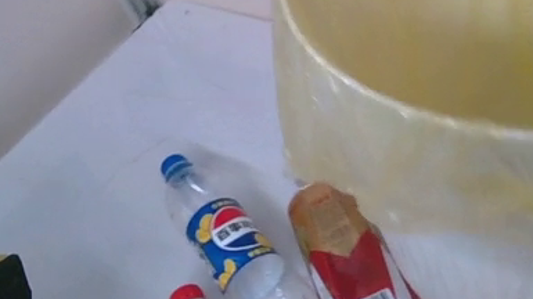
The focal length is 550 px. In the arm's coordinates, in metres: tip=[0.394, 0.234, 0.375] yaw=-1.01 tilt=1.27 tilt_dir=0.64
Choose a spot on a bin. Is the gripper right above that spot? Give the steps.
Bin: pixel (510, 33)
Going straight down, the gripper lands: below the image
Error right in the image ≈ 0.122 m
Error up in the image ≈ 0.293 m
Image right, in the arm's axes = (cos(yaw), sin(yaw)) = (cos(-1.01), sin(-1.01)) = (0.532, -0.847)
Image up, in the arm's axes = (-sin(yaw), cos(yaw)) = (0.847, 0.532)
Move = error right × image right + error up × image up = 0.122 × (0.532, -0.847) + 0.293 × (0.847, 0.532) = (0.313, 0.053) m
New position = tip + move = (0.394, 0.234) + (0.313, 0.053) = (0.707, 0.287) m
Length of the move = √(0.313² + 0.053²) = 0.317 m
Lined up (within 0.02 m)? 0.317 ≥ 0.02, so no
